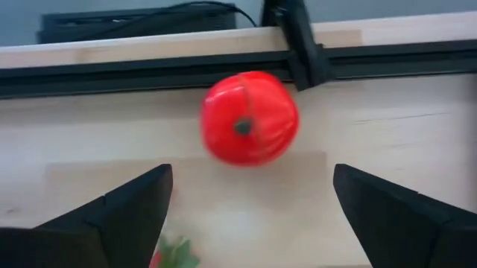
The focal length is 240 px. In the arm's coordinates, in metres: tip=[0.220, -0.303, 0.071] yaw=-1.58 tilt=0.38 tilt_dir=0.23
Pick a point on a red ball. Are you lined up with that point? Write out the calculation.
Red ball: pixel (249, 117)
Where the gripper would land: (261, 166)
Offset right in the picture ≈ -0.006 m
Offset up in the picture ≈ 0.027 m
Picture right, in the arm's axes = (cos(yaw), sin(yaw)) = (cos(-1.58), sin(-1.58)) = (-0.009, -1.000)
Picture up, in the arm's axes = (-sin(yaw), cos(yaw)) = (1.000, -0.009)
Move = offset right × picture right + offset up × picture up = -0.006 × (-0.009, -1.000) + 0.027 × (1.000, -0.009) = (0.027, 0.006) m
New position = tip + move = (0.220, -0.303) + (0.027, 0.006) = (0.247, -0.297) m
Length of the move = √(0.027² + 0.006²) = 0.028 m
Lined up (within 0.02 m)? 0.028 ≥ 0.02, so no
